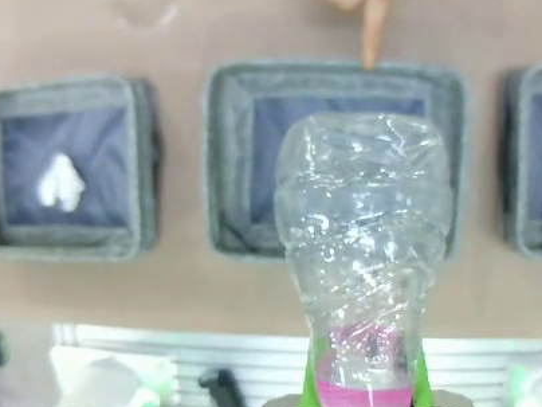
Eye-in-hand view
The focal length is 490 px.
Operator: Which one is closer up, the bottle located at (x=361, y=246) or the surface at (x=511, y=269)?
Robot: bottle located at (x=361, y=246)
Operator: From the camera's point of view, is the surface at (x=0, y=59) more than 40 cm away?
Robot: Yes
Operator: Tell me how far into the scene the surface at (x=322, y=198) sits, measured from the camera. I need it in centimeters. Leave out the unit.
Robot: 11.6
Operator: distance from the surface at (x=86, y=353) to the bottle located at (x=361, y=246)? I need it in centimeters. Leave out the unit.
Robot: 85.8
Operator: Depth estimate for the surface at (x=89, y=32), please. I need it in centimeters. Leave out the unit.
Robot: 62.2
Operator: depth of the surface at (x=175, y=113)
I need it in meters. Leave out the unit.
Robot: 0.619
